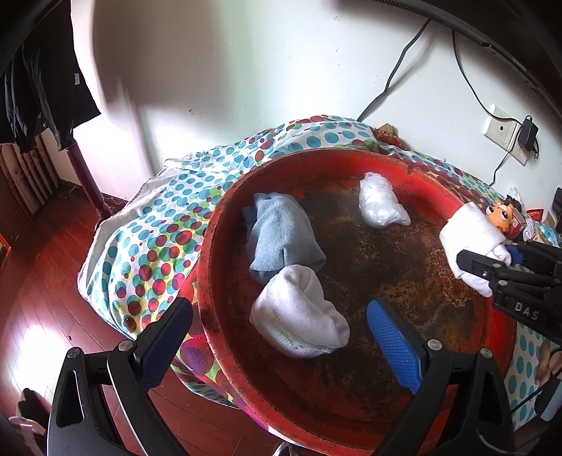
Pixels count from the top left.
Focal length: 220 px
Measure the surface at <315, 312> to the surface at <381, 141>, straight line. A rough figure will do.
about 16 in
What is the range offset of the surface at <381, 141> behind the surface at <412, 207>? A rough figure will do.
about 5 in
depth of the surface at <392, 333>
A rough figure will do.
about 3 in
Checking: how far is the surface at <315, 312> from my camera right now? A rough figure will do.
about 4 in
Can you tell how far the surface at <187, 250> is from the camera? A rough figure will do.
about 12 in
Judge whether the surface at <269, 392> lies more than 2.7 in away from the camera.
yes
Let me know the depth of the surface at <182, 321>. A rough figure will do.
about 4 in
